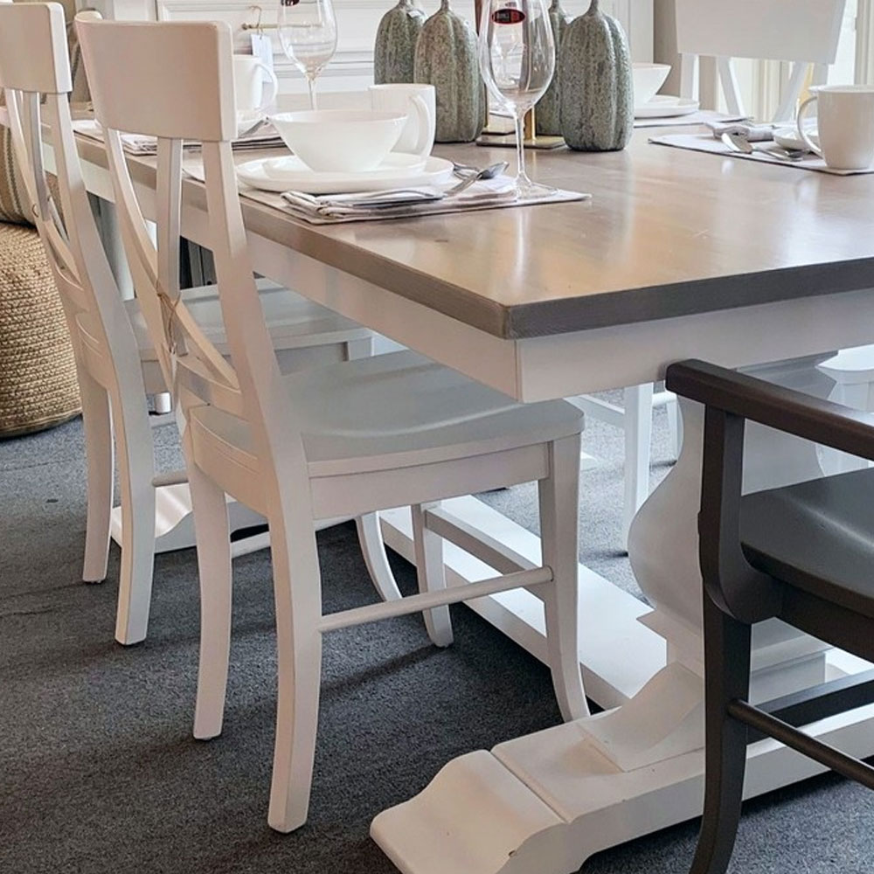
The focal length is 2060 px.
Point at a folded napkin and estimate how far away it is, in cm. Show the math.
Pixel: (401, 200)
Edges: (287, 207), (515, 191)
Apparent size = sqrt((515 - 287)^2 + (207 - 191)^2) = 229 px
Actual size ≈ 27.6 cm
Depth = focal length * actual size / apparent size = 2060 * 27.6 / 229 = 248.3 cm
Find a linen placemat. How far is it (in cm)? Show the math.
Pixel: (406, 211)
Edges: (186, 172), (588, 197)
Apparent size = sqrt((588 - 186)^2 + (197 - 172)^2) = 403 px
Actual size ≈ 49.2 cm
Depth = focal length * actual size / apparent size = 2060 * 49.2 / 403 = 251.5 cm
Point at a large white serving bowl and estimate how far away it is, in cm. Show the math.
Pixel: (340, 137)
Edges: (279, 134), (398, 139)
Apparent size = sqrt((398 - 279)^2 + (139 - 134)^2) = 119 px
Actual size ≈ 15.2 cm
Depth = focal length * actual size / apparent size = 2060 * 15.2 / 119 = 263.1 cm
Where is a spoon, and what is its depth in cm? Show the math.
Pixel: (752, 149)
Edges: (720, 138), (803, 156)
Apparent size = sqrt((803 - 720)^2 + (156 - 138)^2) = 85 px
Actual size ≈ 11.9 cm
Depth = focal length * actual size / apparent size = 2060 * 11.9 / 85 = 288.4 cm
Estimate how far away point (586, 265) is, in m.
2.191
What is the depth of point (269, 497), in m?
2.559
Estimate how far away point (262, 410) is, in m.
2.509
